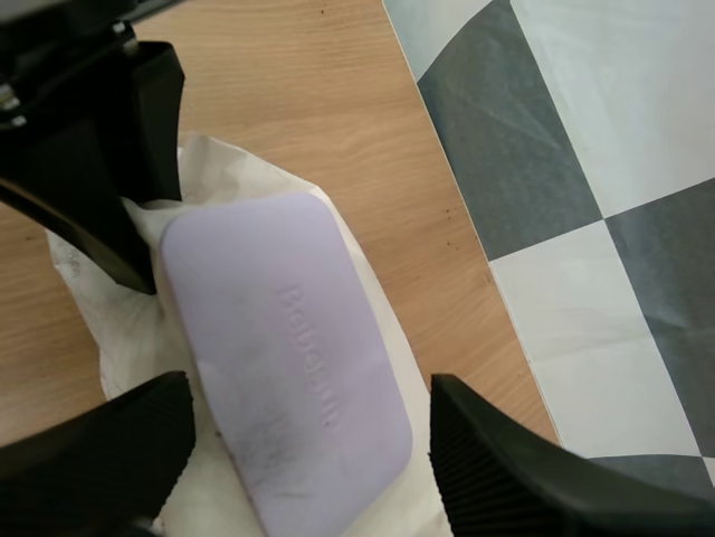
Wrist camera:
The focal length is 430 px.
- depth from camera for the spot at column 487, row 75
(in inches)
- About 11.6 inches from the camera.
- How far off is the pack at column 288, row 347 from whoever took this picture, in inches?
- 5.6 inches, roughly.
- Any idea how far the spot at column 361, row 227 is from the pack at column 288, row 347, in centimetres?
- 14.0 centimetres or so.
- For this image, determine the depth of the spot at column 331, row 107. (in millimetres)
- I'd estimate 281 millimetres.
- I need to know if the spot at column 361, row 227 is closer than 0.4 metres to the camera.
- Yes.
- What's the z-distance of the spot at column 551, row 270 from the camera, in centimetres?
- The camera is 29.7 centimetres from the spot at column 551, row 270.
